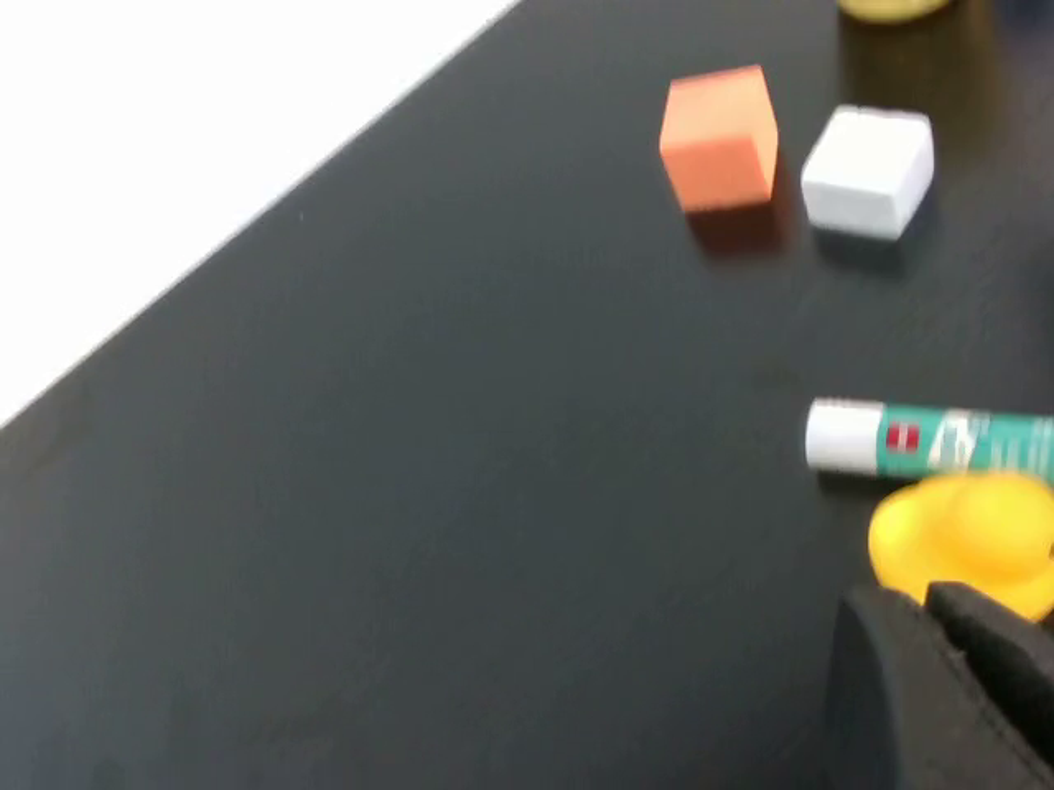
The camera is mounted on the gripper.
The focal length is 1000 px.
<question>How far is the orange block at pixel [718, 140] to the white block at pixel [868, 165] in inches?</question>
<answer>roughly 2 inches</answer>
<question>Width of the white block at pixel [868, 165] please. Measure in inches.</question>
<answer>roughly 2 inches</answer>
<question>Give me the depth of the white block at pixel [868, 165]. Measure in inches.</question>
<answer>roughly 14 inches</answer>
